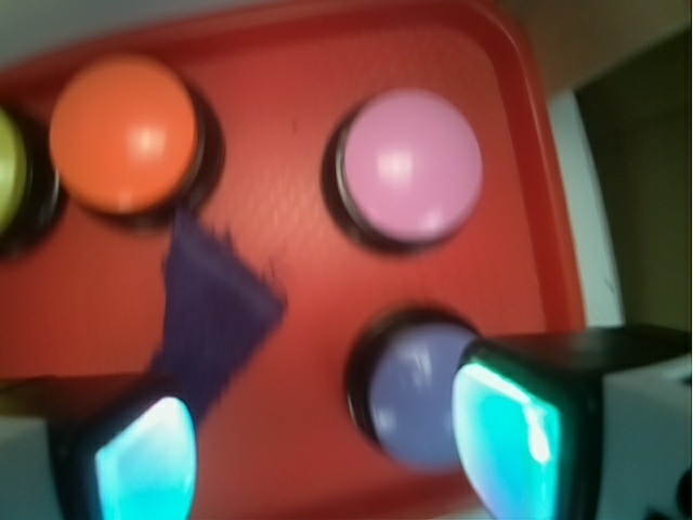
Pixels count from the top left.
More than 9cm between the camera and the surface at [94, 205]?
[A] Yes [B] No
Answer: [A] Yes
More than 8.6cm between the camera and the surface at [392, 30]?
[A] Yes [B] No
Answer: [A] Yes
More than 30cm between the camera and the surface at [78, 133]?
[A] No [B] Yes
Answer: [A] No
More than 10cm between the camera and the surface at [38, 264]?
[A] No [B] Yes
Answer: [B] Yes
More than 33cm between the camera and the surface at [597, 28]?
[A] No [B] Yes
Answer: [A] No
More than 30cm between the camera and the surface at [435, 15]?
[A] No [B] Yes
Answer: [A] No
